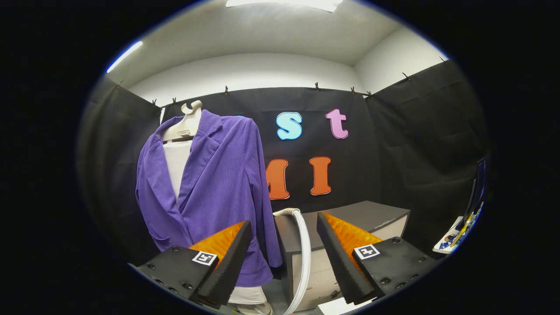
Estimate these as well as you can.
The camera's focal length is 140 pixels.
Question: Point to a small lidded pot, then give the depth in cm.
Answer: I don't see the small lidded pot anywhere in the frame.

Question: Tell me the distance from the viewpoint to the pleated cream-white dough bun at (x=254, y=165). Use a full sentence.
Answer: No pleated cream-white dough bun in view, so I can't say.

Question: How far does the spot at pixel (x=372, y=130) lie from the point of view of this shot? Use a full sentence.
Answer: Along the camera's viewing axis, the spot at pixel (x=372, y=130) is 105.1 centimetres out.

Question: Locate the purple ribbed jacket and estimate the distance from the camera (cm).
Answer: (x=223, y=183), 31.1 centimetres

